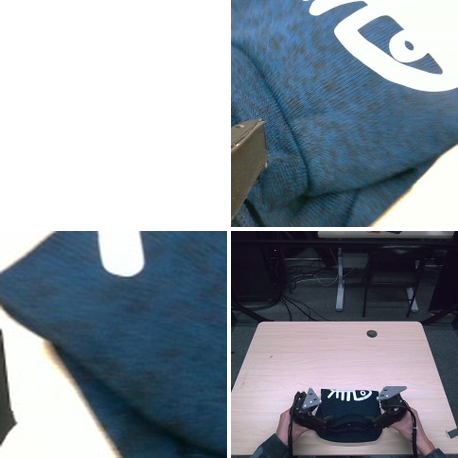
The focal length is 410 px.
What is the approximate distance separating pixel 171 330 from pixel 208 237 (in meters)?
0.043

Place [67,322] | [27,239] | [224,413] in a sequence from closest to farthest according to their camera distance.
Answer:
1. [224,413]
2. [67,322]
3. [27,239]

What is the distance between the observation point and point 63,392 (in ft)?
0.502

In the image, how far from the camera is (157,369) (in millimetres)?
132

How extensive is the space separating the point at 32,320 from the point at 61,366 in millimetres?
20

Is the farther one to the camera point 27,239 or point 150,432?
point 27,239

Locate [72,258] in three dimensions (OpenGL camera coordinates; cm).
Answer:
(-1.6, 3.4, -16.4)

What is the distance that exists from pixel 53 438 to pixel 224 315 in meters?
0.073

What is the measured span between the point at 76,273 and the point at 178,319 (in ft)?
0.150

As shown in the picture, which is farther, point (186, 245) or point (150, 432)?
point (186, 245)

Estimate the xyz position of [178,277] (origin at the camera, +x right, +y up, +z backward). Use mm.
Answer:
(25, 25, -151)

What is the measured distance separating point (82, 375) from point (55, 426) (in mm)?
20

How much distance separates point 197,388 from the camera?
0.126 m

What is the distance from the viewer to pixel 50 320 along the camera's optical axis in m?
0.149

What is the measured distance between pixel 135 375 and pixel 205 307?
0.036 meters

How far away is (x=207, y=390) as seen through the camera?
12.5cm

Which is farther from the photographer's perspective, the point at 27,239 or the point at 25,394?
the point at 27,239

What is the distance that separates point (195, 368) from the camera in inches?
5.11

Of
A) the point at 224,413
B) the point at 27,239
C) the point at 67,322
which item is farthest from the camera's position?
the point at 27,239

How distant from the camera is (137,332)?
5.77 inches

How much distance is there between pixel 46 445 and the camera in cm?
14.9

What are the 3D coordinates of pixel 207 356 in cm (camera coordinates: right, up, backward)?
(3.1, -0.4, -13.2)

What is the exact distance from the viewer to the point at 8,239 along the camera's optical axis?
19.2 cm
